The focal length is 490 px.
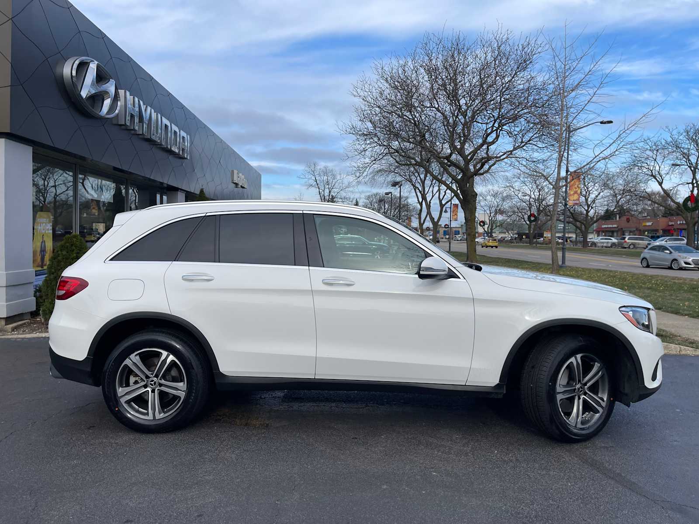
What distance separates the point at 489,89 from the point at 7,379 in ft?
56.9

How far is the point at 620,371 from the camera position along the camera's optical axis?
384 cm

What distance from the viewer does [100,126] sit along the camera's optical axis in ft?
36.4

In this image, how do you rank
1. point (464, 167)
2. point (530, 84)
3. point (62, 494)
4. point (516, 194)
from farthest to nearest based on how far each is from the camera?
1. point (516, 194)
2. point (464, 167)
3. point (530, 84)
4. point (62, 494)

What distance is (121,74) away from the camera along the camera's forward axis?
12.2 metres

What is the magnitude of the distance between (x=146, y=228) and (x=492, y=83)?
16.8 metres

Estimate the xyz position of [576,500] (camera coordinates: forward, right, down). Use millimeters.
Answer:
(2990, 1392, 1462)

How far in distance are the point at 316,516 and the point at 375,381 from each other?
1166mm

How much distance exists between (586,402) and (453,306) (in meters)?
1.33

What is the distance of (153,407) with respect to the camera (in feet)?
12.5

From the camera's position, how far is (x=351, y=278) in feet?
12.2

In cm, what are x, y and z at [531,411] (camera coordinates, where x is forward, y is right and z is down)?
(372, 139, 114)

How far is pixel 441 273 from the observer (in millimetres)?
3562

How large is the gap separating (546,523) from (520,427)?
4.68 ft

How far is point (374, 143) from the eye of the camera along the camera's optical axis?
21.3 metres

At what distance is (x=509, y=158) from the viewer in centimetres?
2034

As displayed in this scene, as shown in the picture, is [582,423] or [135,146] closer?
[582,423]

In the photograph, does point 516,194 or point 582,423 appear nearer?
point 582,423

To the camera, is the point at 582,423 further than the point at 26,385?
No

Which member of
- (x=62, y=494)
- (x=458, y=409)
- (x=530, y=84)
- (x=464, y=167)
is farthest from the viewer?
(x=464, y=167)

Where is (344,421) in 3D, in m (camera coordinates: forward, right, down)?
(4.18, -0.04, 1.37)

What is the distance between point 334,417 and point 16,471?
2.33m

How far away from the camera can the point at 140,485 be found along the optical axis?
122 inches
